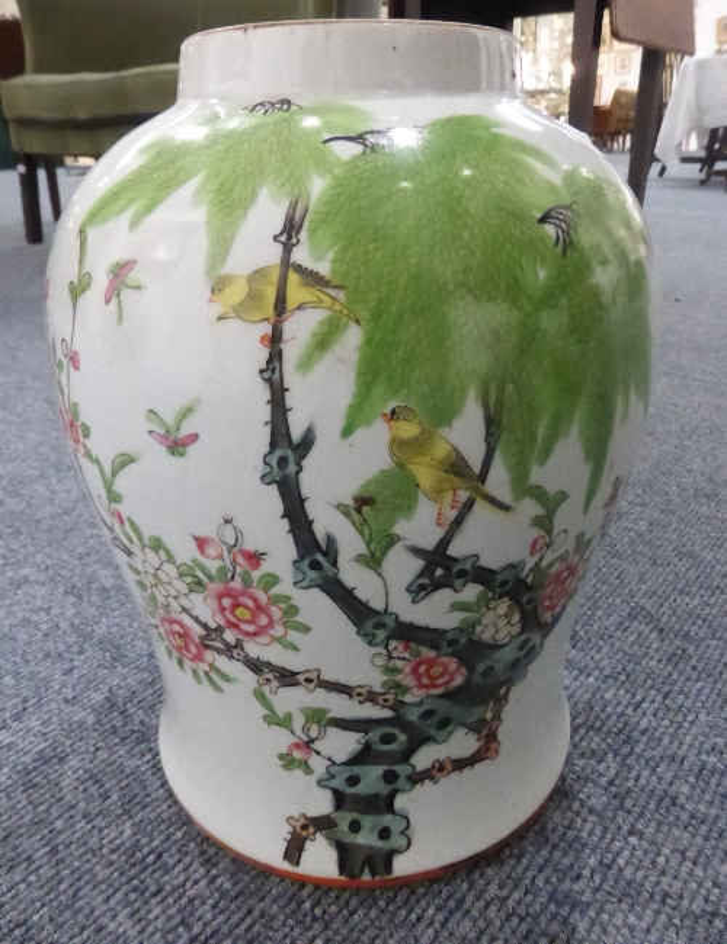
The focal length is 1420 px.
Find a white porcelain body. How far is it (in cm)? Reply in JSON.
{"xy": [333, 470], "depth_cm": 62.7}
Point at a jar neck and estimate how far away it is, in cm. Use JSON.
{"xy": [348, 61], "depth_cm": 64.9}
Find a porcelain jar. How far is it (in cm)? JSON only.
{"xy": [356, 428], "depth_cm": 61.8}
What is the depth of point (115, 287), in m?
0.648
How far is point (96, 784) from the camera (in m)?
0.841
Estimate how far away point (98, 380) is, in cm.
66.1
